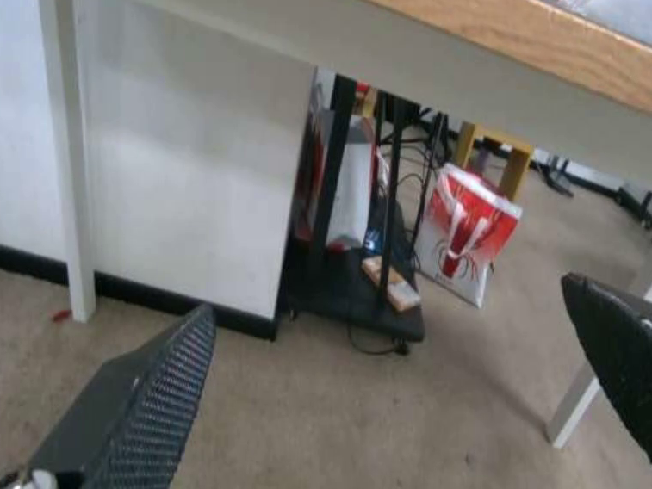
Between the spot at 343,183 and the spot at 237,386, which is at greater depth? The spot at 343,183, by depth.
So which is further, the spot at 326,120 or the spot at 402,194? The spot at 402,194 lies farther out.
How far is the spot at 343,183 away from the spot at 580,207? Close to 2.33 meters.
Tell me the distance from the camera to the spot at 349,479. I'd estimate 0.86 meters.
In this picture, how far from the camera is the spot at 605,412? 1.24 meters or so.
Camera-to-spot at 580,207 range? It's about 2.76 meters away.
